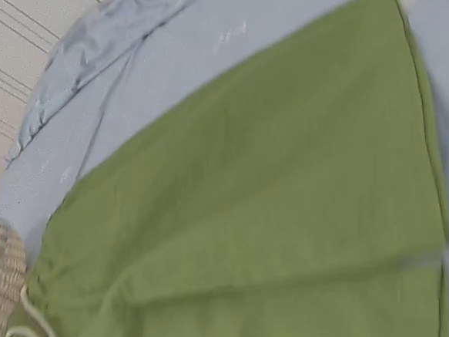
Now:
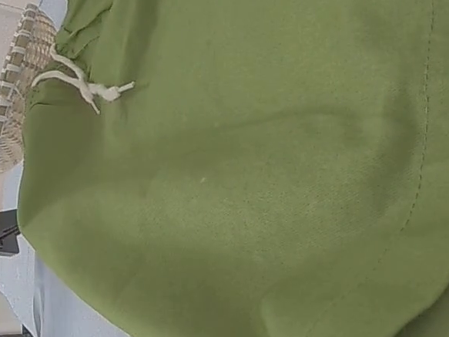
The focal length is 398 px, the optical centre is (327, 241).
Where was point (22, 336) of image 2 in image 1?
out of view
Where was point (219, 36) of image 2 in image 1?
out of view
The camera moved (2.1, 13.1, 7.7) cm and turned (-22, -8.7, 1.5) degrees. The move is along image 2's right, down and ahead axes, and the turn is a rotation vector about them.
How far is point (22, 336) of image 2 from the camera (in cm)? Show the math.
Match in image 1: out of view, so can't triangulate
Depth ≈ 259.8 cm
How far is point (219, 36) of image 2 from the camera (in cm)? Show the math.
Match in image 1: out of view, so can't triangulate
Depth ≈ 17.9 cm
